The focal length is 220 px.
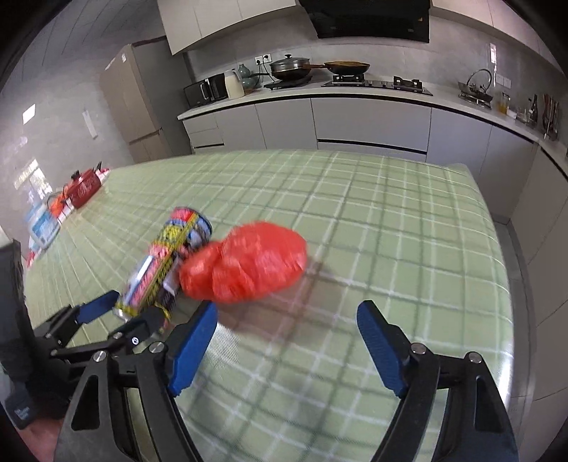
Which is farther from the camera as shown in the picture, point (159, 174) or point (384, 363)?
point (159, 174)

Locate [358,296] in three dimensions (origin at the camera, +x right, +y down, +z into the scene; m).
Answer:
(0.058, 0.040, 0.164)

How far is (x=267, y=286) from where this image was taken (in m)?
0.140

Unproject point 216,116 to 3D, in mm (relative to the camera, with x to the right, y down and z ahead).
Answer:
(-572, -1061, 1519)

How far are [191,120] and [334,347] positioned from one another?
212.6cm

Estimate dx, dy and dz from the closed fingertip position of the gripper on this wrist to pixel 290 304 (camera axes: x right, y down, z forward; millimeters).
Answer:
(3, 11, 42)

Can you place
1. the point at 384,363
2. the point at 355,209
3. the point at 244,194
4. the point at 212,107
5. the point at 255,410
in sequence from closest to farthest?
the point at 384,363 < the point at 255,410 < the point at 355,209 < the point at 244,194 < the point at 212,107

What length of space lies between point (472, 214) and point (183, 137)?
234.0cm

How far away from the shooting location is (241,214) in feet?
0.861

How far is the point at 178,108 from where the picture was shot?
5.510 feet

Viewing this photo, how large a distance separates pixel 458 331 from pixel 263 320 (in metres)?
0.159

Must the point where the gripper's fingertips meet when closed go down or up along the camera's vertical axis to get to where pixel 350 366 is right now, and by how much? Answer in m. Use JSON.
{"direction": "down", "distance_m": 0.047}

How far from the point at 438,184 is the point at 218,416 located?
1.144 feet

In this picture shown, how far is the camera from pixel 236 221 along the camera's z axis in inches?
10.03

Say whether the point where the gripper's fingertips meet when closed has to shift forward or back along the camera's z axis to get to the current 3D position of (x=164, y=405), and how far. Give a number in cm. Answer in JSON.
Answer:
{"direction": "back", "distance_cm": 8.6}

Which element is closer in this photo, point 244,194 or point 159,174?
point 244,194

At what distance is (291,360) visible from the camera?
0.461ft

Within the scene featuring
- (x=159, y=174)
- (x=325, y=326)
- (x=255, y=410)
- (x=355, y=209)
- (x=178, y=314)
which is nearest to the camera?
(x=255, y=410)

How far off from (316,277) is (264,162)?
239 mm

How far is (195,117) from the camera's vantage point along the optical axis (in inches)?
62.56

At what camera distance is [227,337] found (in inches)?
6.31

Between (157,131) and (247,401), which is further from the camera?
(157,131)

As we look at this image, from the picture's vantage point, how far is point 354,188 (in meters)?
0.255

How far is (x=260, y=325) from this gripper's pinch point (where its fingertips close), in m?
0.048

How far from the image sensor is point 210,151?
6.071 feet

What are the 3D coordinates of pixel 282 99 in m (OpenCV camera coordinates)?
(-0.019, -0.981, 1.241)

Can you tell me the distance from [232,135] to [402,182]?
1.714m
